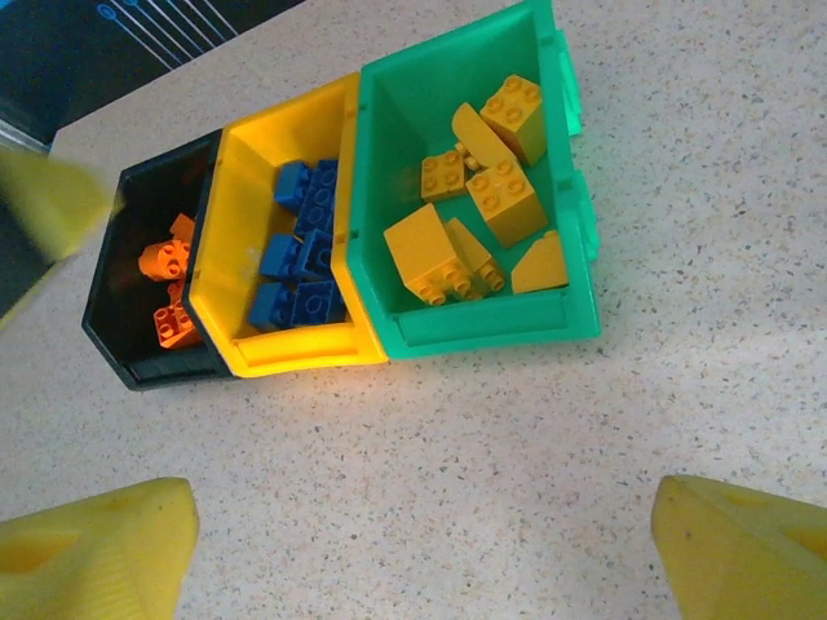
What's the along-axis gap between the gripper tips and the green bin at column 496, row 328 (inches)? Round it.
roughly 7in
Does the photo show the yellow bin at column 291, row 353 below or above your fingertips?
above
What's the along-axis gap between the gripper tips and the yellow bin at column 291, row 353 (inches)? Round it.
roughly 8in
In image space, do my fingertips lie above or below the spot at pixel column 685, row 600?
above
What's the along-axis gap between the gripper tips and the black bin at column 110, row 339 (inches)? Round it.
roughly 11in
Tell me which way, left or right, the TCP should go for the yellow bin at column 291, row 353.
left
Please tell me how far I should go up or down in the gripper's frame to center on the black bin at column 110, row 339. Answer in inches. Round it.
down by 5in
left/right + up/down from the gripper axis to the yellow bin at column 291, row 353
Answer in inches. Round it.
left by 3in and down by 4in
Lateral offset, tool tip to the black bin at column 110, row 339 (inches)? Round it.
left by 9in
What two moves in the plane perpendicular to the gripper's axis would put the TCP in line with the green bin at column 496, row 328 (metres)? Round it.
right by 0.04m and down by 0.05m
